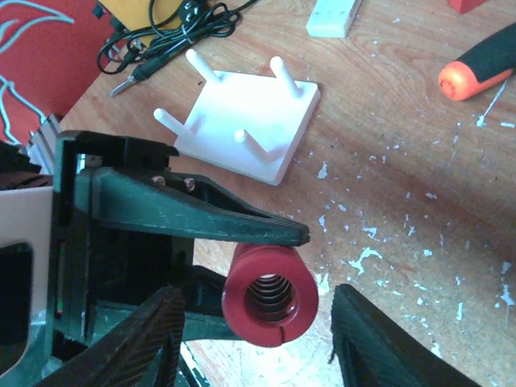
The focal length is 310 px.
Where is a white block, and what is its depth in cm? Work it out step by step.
Position in the image: (332, 16)
Edge pixels: (309, 18), (353, 18)
Size in pixels = 353 − 309 = 44 px
Actual size ≈ 5.2 cm
Depth = focal length × actual size / size in pixels = 310 × 5.2 / 44 = 36.6 cm
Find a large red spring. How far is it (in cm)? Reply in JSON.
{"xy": [269, 296], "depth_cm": 10.7}
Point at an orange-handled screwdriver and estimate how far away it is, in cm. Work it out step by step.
Position in the image: (488, 64)
Edge pixels: (473, 47), (495, 83)
Size in pixels = √((495 − 473)² + (83 − 47)²) = 42 px
Actual size ≈ 3.5 cm
Depth = focal length × actual size / size in pixels = 310 × 3.5 / 42 = 25.8 cm
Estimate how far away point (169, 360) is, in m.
0.085
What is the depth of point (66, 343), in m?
0.135
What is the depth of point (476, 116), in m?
0.273
